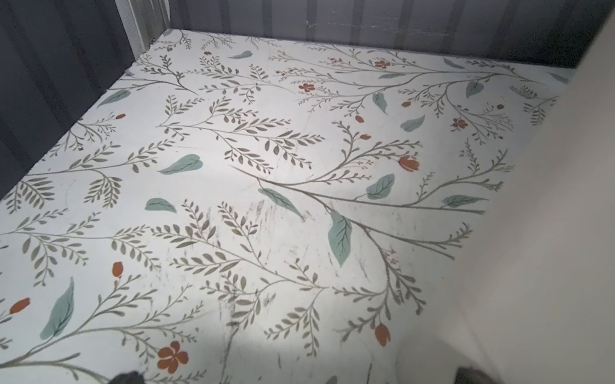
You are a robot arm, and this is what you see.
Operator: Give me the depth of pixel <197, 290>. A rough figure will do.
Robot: Somewhere near 193 mm.
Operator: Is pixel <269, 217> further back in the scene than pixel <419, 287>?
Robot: yes
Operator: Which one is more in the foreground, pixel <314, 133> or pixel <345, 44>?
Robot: That's pixel <314, 133>.
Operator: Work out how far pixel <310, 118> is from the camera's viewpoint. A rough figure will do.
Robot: That's 307 mm.
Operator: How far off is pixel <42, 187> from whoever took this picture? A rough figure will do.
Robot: About 244 mm from the camera.
